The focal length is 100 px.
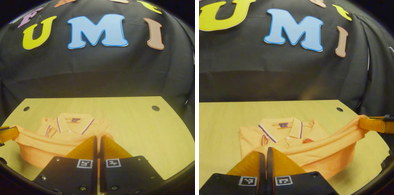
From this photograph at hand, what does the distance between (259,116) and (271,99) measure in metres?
0.206

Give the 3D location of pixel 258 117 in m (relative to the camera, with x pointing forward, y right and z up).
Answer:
(0.422, -0.167, -0.105)

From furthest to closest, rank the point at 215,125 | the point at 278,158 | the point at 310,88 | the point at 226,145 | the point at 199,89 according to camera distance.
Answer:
the point at 310,88
the point at 199,89
the point at 215,125
the point at 226,145
the point at 278,158

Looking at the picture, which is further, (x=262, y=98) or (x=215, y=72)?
(x=262, y=98)

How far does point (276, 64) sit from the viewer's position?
0.541 metres

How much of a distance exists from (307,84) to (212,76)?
587mm

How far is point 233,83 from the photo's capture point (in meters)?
0.486

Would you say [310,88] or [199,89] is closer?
[199,89]

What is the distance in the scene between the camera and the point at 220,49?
370 millimetres

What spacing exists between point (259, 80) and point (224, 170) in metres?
0.522

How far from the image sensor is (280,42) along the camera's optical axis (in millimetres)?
488

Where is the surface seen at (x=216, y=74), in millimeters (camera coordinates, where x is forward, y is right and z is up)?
(416, -420, 156)

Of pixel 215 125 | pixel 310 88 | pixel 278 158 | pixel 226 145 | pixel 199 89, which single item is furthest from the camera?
pixel 310 88

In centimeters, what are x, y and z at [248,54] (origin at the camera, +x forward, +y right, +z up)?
(46.4, -23.9, 27.6)

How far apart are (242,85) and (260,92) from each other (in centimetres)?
12.1

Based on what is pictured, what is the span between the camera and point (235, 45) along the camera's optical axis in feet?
1.323

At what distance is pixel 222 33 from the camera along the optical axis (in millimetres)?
331

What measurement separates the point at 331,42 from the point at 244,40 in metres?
0.565

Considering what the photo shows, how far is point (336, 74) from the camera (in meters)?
0.731

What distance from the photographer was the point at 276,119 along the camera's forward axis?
428mm

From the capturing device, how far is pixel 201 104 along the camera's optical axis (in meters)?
0.370

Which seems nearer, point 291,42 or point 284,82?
point 291,42

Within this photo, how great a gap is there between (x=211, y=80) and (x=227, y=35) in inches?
12.49
